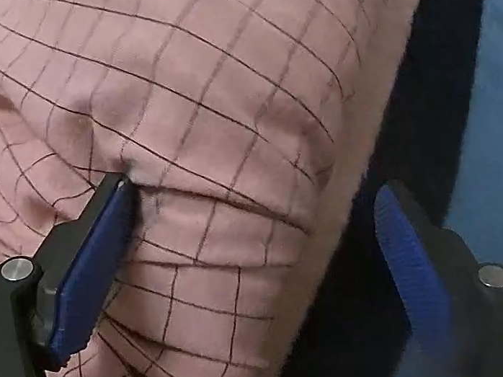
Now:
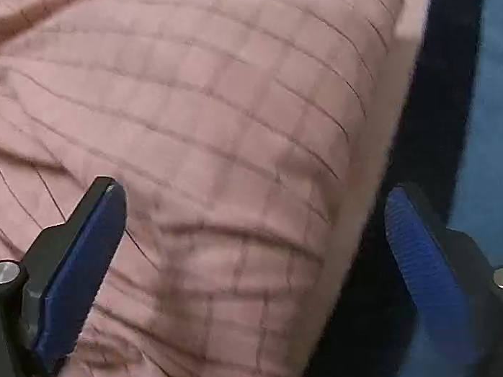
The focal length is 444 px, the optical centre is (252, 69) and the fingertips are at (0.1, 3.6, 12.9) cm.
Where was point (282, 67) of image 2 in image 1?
[267, 0]
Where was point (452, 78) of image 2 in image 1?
[453, 40]
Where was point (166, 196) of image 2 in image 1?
[126, 149]
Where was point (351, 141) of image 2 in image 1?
[344, 93]
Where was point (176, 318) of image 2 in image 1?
[132, 294]
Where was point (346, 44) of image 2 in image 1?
out of view
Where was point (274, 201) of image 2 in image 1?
[252, 158]
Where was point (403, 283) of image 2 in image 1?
[390, 275]
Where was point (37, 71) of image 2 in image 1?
out of view
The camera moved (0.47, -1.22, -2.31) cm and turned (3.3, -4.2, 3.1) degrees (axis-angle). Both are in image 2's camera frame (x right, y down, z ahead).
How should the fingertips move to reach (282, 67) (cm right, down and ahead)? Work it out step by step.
In image 1: (267, 0)
Lens distortion: small
With the camera's turn undone = (267, 0) rotated by (-3.3, 4.2, -3.1) degrees = (296, 24)
Parallax in y = 24 - 67 = -43 px
Pixels from centre = 24 - 69 = -45 px
Depth = (focal length · move down - pixels from centre · move ahead) / parallax = (444 · (-1.22) - (-45) · (-2.31)) / (-43) = (-541.68 - 103.95) / (-43) = -645.63 / (-43) = 15.0 cm
Right of the camera = (x - centre x) · depth / focal length = (282 - 252) · 15.0 / 444 = 1.0 cm
Down from the camera = (y - centre y) · depth / focal length = (67 - 69) · 15.0 / 444 = -0.1 cm
Offset = (right, down, depth) - fingertips = (1.0, -0.1, 15.0) - (0.1, 3.6, 12.9) = (0.9, -3.7, 2.1) cm
Between the fingers? no
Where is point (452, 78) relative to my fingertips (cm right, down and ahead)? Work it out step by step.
In image 1: (453, 40)
Lens distortion: noticeable, but triangulation still works here
With the camera's turn undone = (453, 40) rotated by (-3.3, 4.2, -3.1) degrees = (492, 53)
Parallax in x = 492 - 452 = 40 px
Pixels from centre = 492 - 252 = 240 px
Depth = (focal length · move right - pixels from centre · move ahead) / parallax = (444 · 0.47 - 240 · (-2.31)) / 40 = (208.68 - (-554.4)) / 40 = 763.08 / 40 = 19.1 cm
Right of the camera ≈ 9.3 cm
Down from the camera ≈ 0.4 cm
Offset = (right, down, depth) - fingertips = (9.3, 0.4, 19.1) - (0.1, 3.6, 12.9) = (9.2, -3.2, 6.2) cm
Between the fingers? no
